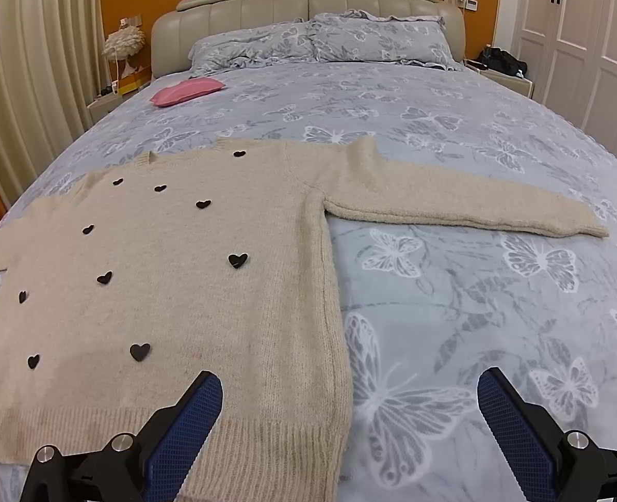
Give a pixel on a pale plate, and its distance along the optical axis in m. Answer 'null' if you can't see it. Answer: null
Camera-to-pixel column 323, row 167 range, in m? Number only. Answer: 0.459
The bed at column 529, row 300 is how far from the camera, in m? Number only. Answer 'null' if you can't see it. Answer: 0.257
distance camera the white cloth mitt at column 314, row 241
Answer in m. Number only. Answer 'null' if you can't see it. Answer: null
